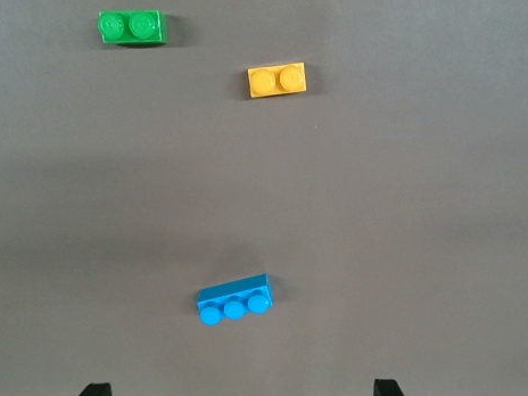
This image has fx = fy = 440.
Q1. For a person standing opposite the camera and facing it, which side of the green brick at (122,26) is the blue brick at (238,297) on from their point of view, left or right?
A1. left

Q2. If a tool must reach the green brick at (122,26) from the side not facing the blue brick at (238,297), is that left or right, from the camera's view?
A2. left

